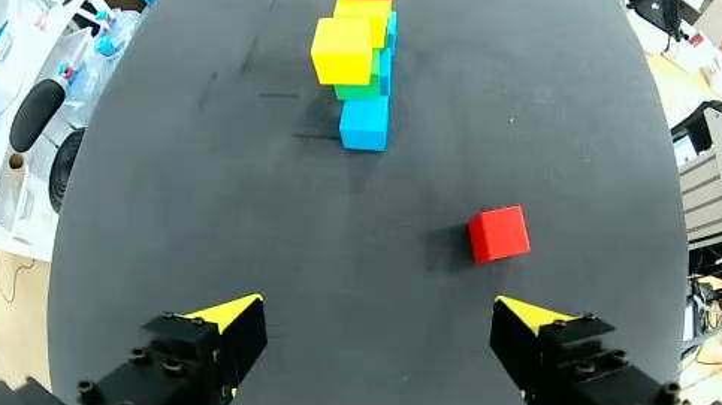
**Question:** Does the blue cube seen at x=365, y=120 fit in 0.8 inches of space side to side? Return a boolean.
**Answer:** false

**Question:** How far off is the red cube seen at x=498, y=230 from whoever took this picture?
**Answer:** about 18.6 centimetres

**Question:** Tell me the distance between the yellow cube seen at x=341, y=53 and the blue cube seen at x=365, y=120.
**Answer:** about 5.9 centimetres

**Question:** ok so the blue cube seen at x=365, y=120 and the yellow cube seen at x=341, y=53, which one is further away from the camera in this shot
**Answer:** the blue cube

